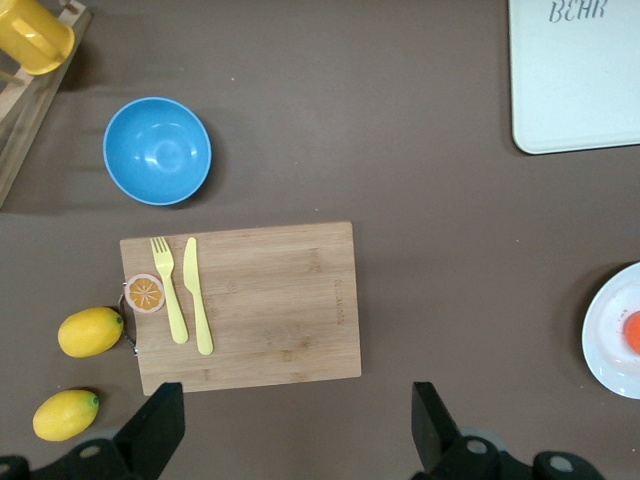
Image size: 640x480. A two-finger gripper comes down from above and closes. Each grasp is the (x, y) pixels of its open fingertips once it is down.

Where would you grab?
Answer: [[75, 303], [114, 352]]

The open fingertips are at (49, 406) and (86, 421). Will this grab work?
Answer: No

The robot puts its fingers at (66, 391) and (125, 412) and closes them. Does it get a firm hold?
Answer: No

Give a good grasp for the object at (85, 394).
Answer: [[46, 390], [93, 430]]

